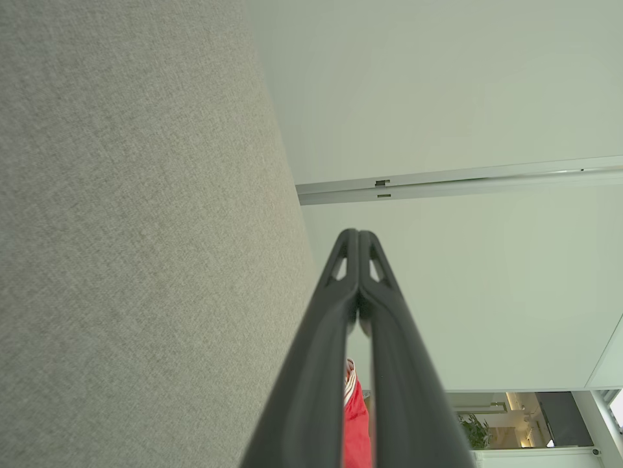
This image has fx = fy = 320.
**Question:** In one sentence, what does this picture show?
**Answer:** A dark gripper with its fingertips together is seen in front of a grey fabric-like surface and plain pale panels, with something red partly hidden behind it.

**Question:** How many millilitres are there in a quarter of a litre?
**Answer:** There are 250 millilitres in a quarter of a litre.

**Question:** Compared with the spot at [94, 227], is the point at [278, 332] closer to the camera? Answer yes or no.
**Answer:** no

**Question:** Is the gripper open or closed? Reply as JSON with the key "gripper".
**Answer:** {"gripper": "closed"}

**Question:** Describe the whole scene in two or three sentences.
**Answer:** The view is tilted, with a broad grey woven-looking surface on the left and large pale, smooth panels on the right. A dark two-fingered gripper reaches in from the bottom, partly covering something red. In the lower right background there is some greenery and a brighter part of the room.

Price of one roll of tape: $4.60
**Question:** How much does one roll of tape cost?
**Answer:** One roll of tape costs $4.60.

